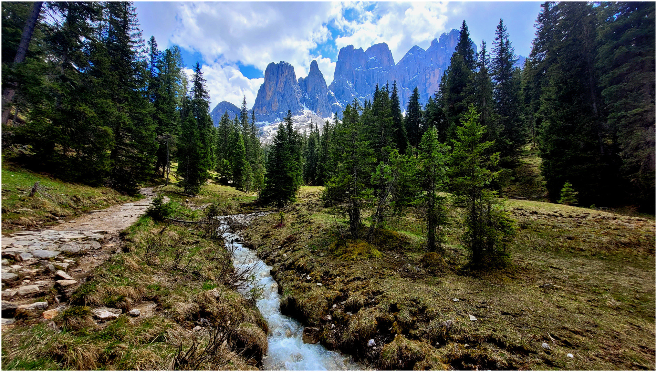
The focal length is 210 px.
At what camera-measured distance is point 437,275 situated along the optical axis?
8203 millimetres

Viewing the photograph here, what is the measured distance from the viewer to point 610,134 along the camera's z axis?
53.2ft

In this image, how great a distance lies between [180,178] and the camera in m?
34.9

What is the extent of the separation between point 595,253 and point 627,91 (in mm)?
12687

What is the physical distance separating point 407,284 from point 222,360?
5879mm

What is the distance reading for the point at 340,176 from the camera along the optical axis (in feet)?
38.8

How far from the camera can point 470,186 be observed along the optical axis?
834 cm

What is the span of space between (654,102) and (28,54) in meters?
34.2

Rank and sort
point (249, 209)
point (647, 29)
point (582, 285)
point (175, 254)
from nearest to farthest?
point (582, 285)
point (175, 254)
point (647, 29)
point (249, 209)

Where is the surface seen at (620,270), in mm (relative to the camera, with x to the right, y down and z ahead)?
(10598, 3070, 7656)

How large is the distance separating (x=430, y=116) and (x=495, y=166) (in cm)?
2928

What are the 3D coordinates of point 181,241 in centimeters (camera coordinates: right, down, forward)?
(-731, 276, 1047)

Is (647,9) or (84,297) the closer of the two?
(84,297)

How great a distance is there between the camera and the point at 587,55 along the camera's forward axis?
58.0ft

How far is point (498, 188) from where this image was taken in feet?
65.7

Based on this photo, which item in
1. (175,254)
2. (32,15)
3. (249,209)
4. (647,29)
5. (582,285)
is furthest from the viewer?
(249,209)

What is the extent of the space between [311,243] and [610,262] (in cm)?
1278

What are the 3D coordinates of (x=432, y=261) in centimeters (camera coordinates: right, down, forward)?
(447, 326, 905)

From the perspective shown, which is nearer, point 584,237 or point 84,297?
point 84,297

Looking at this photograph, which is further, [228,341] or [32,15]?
[32,15]

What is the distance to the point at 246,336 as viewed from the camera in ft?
16.9

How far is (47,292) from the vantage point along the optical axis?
4.22 meters

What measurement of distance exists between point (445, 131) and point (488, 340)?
1029 inches
